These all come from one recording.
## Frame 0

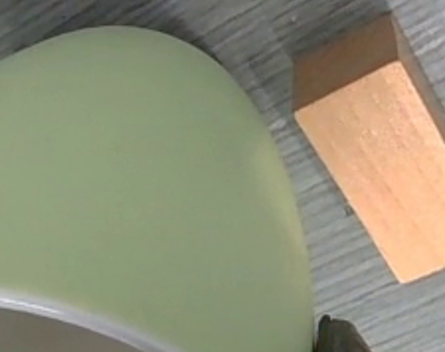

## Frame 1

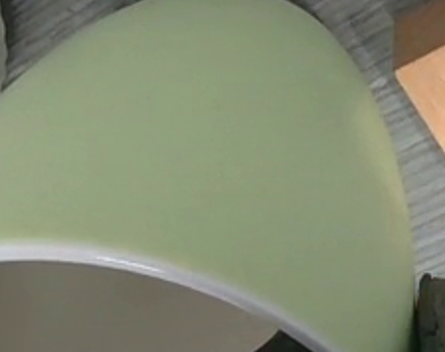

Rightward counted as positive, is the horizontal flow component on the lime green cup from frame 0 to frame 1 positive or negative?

positive

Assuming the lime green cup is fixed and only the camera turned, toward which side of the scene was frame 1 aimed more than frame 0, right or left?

left

